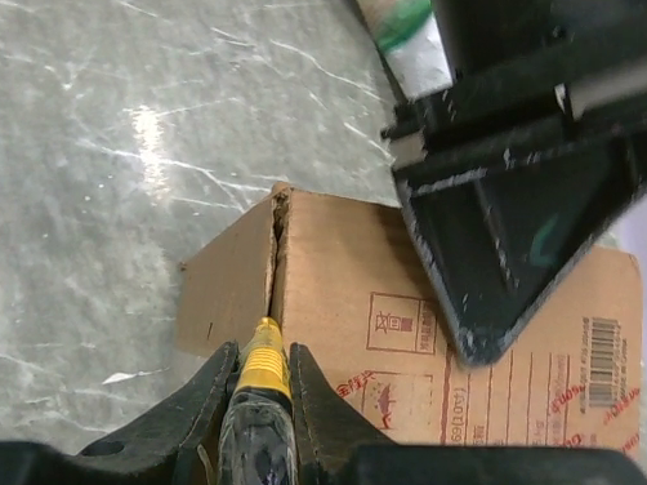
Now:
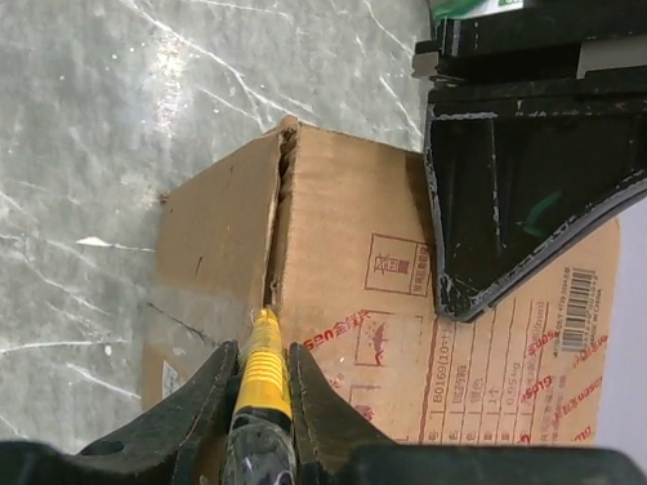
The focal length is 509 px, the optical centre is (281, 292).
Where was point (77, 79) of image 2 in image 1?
[60, 231]
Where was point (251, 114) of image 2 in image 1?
[231, 204]
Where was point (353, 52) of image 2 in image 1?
[311, 108]
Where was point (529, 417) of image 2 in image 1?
hidden
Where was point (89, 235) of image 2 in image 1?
[112, 372]
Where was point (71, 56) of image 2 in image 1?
[48, 212]
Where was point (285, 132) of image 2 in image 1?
moved
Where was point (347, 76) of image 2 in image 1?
[312, 134]
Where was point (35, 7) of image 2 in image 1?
[3, 179]
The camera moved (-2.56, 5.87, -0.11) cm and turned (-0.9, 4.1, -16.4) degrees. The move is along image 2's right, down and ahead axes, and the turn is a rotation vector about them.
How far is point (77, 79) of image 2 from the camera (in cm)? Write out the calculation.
Same point in image 1: (60, 231)
Lens distortion: small
Corrected for the turn = (60, 231) rotated by (0.9, -4.1, 16.4) degrees = (44, 153)
Shift in y = 153 − 79 = 74 px
Pixels from centre = 153 − 292 = -139 px
Depth = (focal length × move down − pixels from centre × move ahead) ÷ shift = (509 × 5.87 − (-139) × (-0.11)) ÷ 74 = (2987.83 − 15.29) ÷ 74 = 2972.54 ÷ 74 = 40.2 cm
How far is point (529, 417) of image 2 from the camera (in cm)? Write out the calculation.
Same point in image 1: hidden, so can't triangulate
Depth by eye ≈ 23.1 cm
